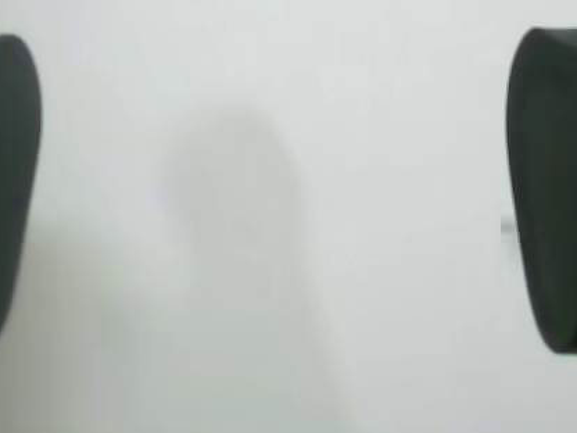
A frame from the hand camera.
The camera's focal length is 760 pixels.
[request] How far away does the spot at pixel (286, 251) sit from the point where this was shot?
[a] 822 millimetres
[b] 185 millimetres
[c] 1734 millimetres
[d] 390 millimetres
[reply] [b]
[request] Is it the case that the spot at pixel (493, 357) lies farther from the camera than the spot at pixel (36, 42)?
[a] Yes
[b] No
[reply] [b]
[request] Along the viewing direction, how far away is the spot at pixel (368, 174)?
[a] 190 millimetres
[b] 100 millimetres
[c] 358 millimetres
[reply] [a]
[request] Work out how far the spot at pixel (192, 179) is from the camera's viewpoint.
[a] 398 millimetres
[b] 191 millimetres
[reply] [b]
[request] Work out how far the spot at pixel (411, 99) is from the camera's viewpoint.
[a] 196 millimetres
[b] 354 millimetres
[reply] [a]
[request] Distance of the spot at pixel (39, 6) from the lens?
[a] 207 millimetres
[b] 120 millimetres
[c] 357 millimetres
[d] 70 millimetres
[reply] [a]
